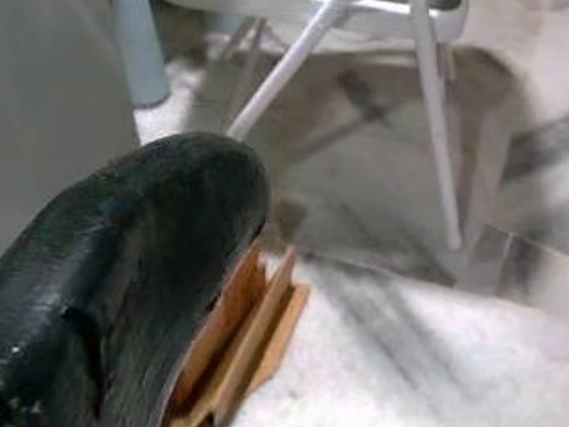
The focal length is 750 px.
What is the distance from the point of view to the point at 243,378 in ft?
2.94

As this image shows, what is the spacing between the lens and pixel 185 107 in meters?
1.23

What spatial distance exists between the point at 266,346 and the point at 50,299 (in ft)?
2.85

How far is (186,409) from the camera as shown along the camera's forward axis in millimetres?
854

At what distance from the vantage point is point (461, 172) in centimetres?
111.7

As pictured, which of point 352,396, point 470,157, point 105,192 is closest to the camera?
point 105,192

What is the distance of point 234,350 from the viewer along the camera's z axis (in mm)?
892

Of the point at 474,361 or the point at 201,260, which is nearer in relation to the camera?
the point at 201,260

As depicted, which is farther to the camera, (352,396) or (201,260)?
(352,396)

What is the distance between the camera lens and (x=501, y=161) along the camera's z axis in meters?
1.13

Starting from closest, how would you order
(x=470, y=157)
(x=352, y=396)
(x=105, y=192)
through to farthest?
(x=105, y=192) < (x=352, y=396) < (x=470, y=157)

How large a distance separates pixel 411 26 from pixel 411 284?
1.158ft

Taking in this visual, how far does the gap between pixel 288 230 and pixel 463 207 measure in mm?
252

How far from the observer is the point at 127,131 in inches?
29.42

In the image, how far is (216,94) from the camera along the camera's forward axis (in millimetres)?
1246

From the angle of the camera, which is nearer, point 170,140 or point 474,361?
point 170,140

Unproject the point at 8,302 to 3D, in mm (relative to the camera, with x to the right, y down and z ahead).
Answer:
(-22, 7, 66)

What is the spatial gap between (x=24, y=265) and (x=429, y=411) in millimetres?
852

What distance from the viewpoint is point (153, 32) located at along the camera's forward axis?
117.5 centimetres

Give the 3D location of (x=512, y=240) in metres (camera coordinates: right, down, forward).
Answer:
(0.316, 0.038, 1.025)

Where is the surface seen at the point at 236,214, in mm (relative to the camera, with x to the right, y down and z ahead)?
(-6, 0, 100)

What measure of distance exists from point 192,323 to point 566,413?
0.86 meters

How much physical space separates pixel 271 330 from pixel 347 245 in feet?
0.54
